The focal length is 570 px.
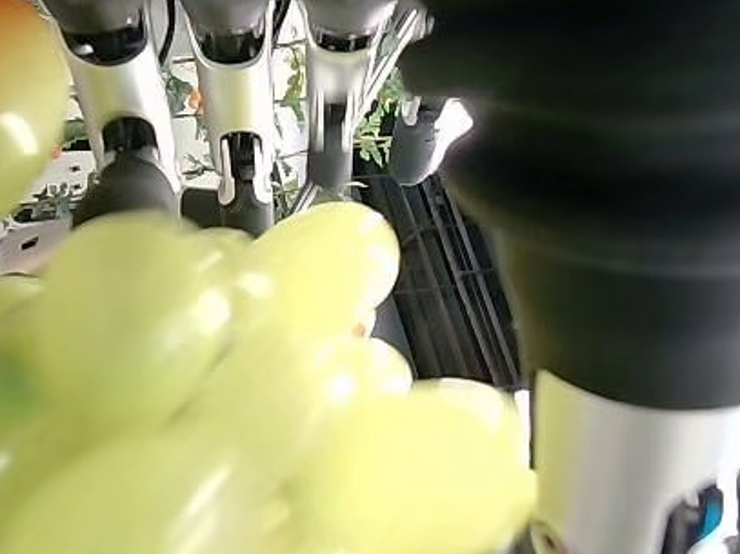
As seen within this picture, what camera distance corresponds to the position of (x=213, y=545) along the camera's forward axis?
0.063 m

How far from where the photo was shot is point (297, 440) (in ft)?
0.242

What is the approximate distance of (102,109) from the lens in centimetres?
14.1

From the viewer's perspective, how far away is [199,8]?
98mm

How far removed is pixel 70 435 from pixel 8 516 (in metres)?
0.011

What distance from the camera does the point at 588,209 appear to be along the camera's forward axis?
6.5 cm

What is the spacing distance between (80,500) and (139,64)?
111mm

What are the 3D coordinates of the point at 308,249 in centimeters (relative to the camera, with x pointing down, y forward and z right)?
(-0.5, 10.2, -1.1)

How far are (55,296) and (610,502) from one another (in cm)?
8.0

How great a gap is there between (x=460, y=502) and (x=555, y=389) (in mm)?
24

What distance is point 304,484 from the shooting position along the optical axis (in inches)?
2.95

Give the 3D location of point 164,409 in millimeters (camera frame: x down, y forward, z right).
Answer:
(16, 68, -26)

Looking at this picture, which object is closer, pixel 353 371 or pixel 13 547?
pixel 13 547

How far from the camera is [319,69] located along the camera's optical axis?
0.149m

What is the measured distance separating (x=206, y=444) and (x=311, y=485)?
0.017 metres

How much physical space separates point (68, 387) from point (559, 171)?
6.2 centimetres

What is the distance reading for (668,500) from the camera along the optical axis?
3.04 inches

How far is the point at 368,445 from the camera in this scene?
0.088m

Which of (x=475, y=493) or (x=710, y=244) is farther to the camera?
(x=475, y=493)

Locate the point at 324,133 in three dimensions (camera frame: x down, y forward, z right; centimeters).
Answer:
(-4.1, 17.1, -1.4)
